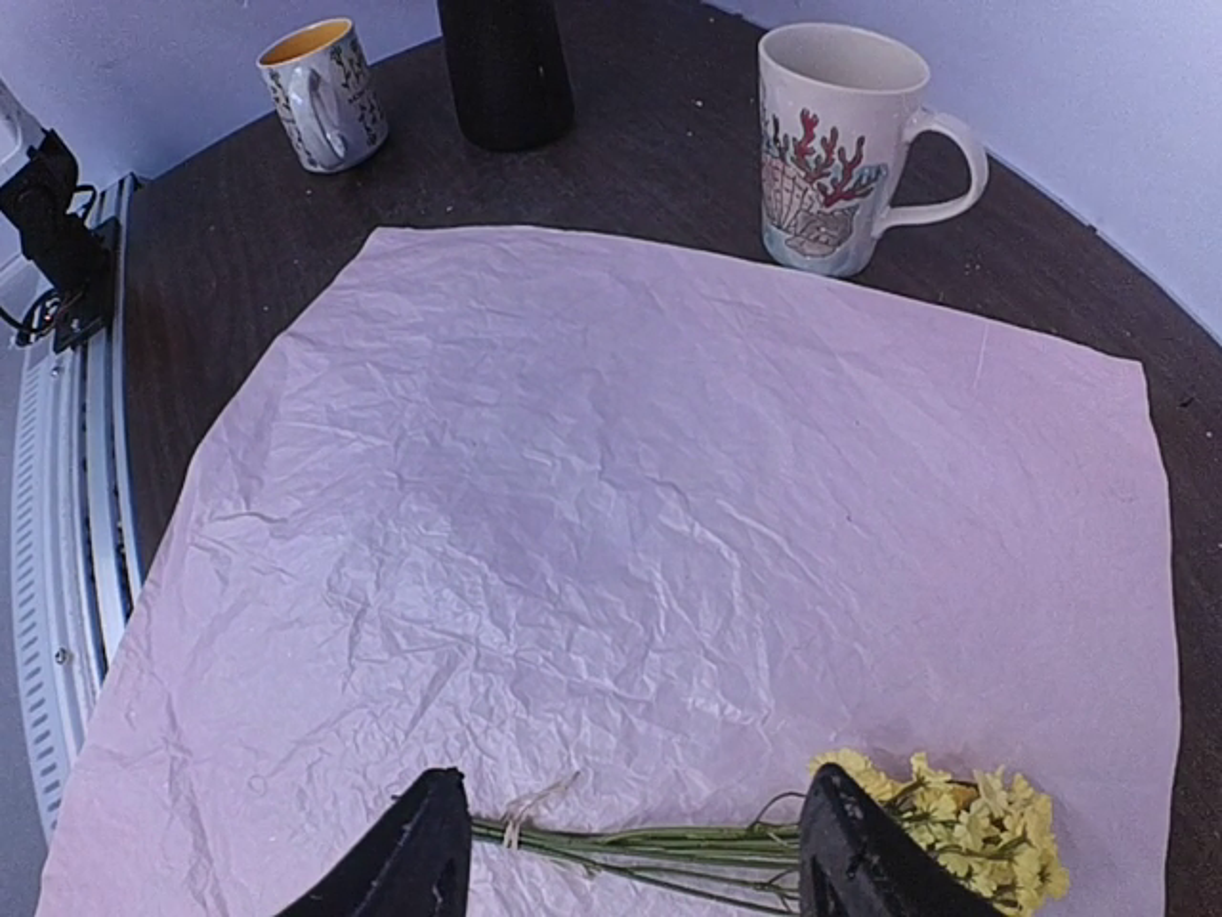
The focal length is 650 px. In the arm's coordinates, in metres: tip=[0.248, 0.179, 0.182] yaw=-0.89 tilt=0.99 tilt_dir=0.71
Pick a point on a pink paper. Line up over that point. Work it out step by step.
Pink paper: at (669, 524)
Where the gripper would land: (650, 818)
Offset right in the image ≈ 0.012 m
Offset up in the image ≈ 0.133 m
Image right, in the arm's axes = (cos(yaw), sin(yaw)) = (cos(-0.89), sin(-0.89)) = (0.629, -0.777)
Image up, in the arm's axes = (-sin(yaw), cos(yaw)) = (0.777, 0.629)
Move = offset right × image right + offset up × image up = 0.012 × (0.629, -0.777) + 0.133 × (0.777, 0.629) = (0.111, 0.074) m
New position = tip + move = (0.248, 0.179) + (0.111, 0.074) = (0.359, 0.253) m
Distance to move = √(0.111² + 0.074²) = 0.133 m
Already lined up (within 0.02 m)? 0.133 ≥ 0.02, so no
